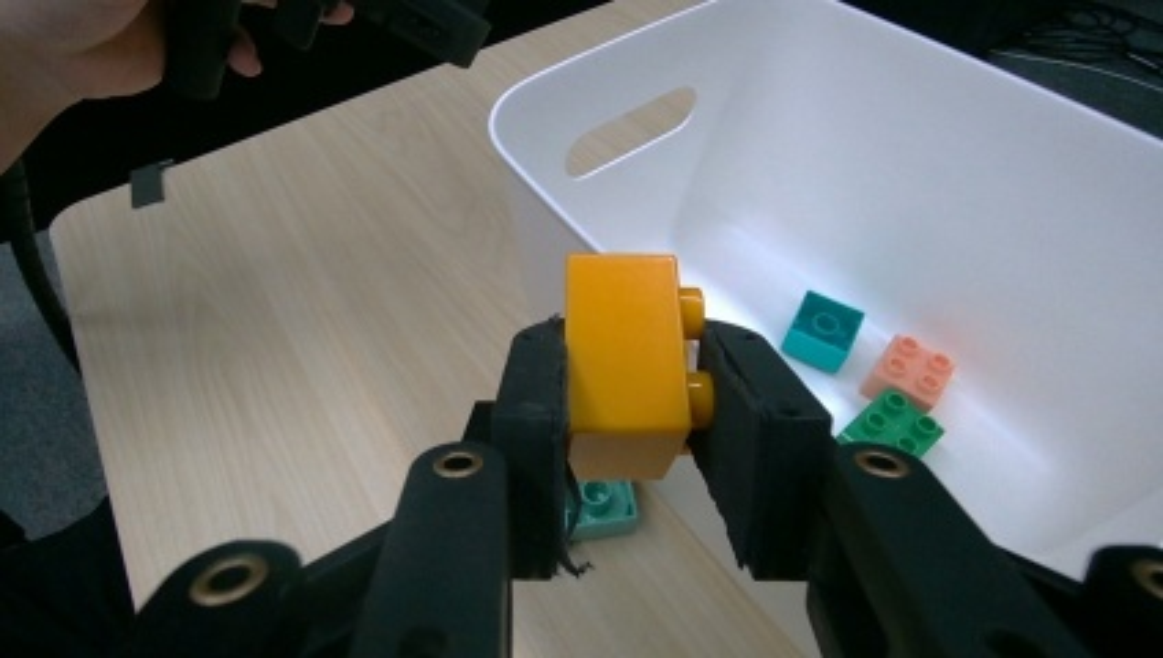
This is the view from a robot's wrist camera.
The teal brick seen at (824, 330) is approximately 1.3 inches in width.
The teal brick seen at (824, 330) and the green brick seen at (890, 420) differ in depth, and the closer of them is the green brick.
The straight-line distance between the orange brick seen at (624, 363) and the pink brick seen at (917, 371) is 10.1 inches.
Of the pink brick seen at (917, 371) and the orange brick seen at (624, 363), nearest the camera position is the orange brick.
